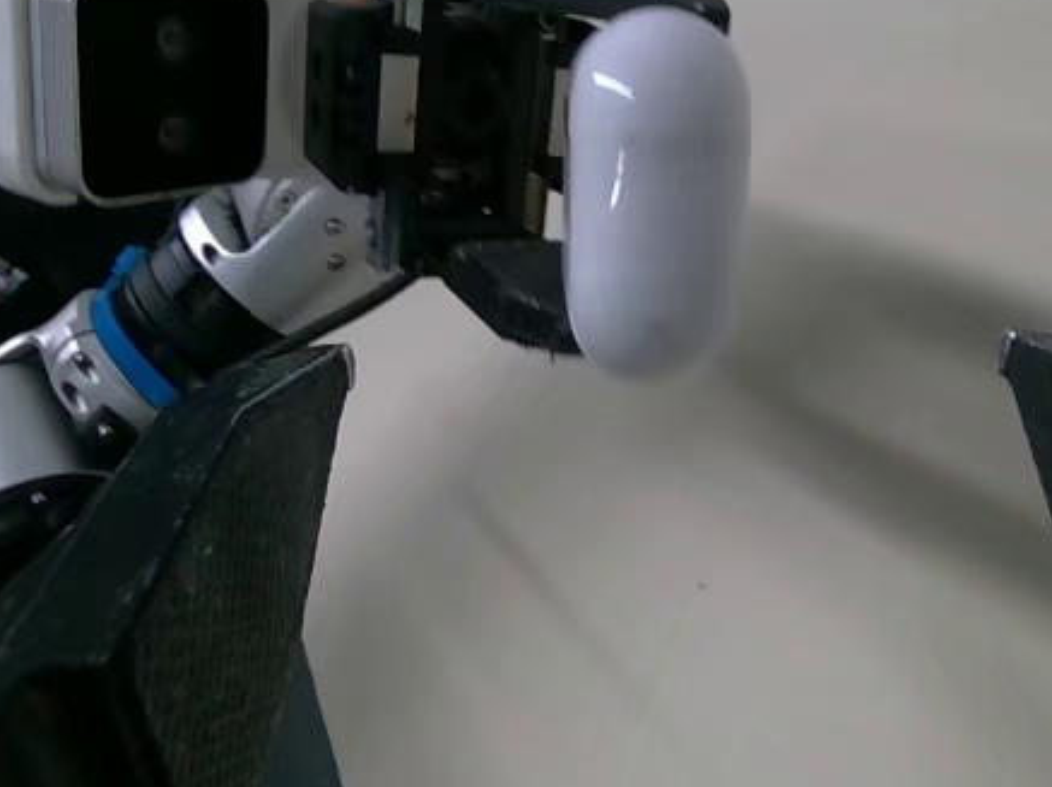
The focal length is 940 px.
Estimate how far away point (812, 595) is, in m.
0.232
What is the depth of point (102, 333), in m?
0.300
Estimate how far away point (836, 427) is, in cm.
26.0
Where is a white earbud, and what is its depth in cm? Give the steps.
Position in the image: (658, 85)
Opposite edges: (650, 374), (663, 8)
Size in pixels = sqrt((663 - 650)^2 + (374 - 8)^2) = 366 px
Actual size: about 4.3 cm
Distance = focal length * actual size / size in pixels = 940 * 4.3 / 366 = 11.0 cm
